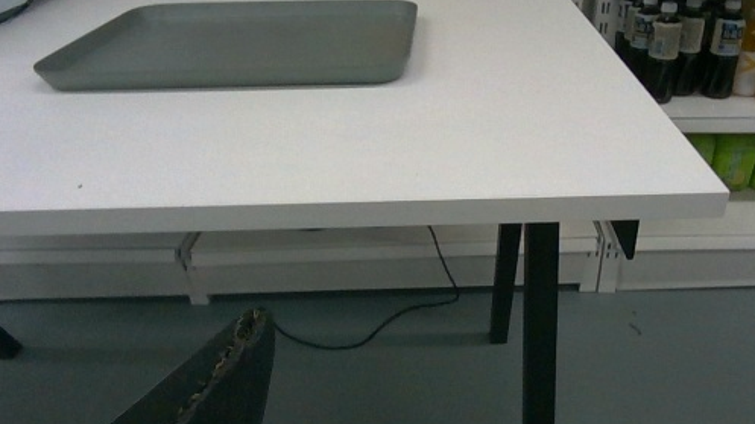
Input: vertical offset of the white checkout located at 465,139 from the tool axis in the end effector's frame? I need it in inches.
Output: Shift 5.3 inches down.
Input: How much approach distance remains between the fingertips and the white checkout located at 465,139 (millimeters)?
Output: The white checkout located at 465,139 is 345 millimeters ahead.
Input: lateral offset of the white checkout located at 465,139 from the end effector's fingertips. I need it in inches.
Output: Around 0.4 inches left.
